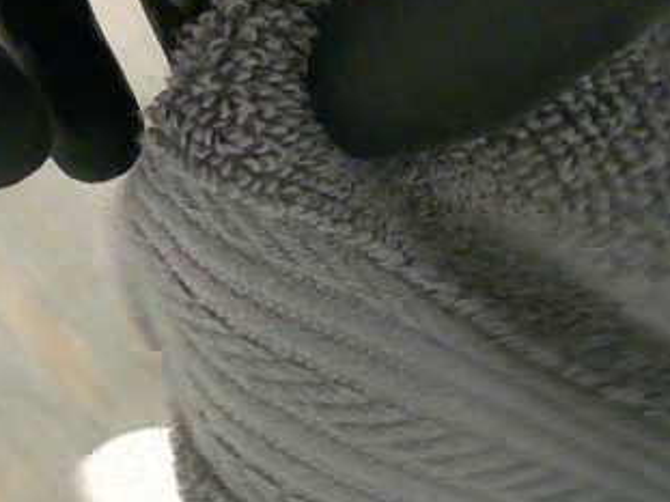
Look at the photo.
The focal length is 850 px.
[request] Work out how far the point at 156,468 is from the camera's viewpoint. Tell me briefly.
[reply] Depth: 514 millimeters.
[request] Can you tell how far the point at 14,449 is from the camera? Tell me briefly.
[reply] About 510 millimeters from the camera.
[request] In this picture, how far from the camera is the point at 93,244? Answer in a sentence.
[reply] The camera is 535 millimeters from the point at 93,244.
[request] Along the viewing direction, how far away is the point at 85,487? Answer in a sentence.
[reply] That's 509 millimeters.
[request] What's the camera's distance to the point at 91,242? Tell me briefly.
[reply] Close to 535 millimeters.
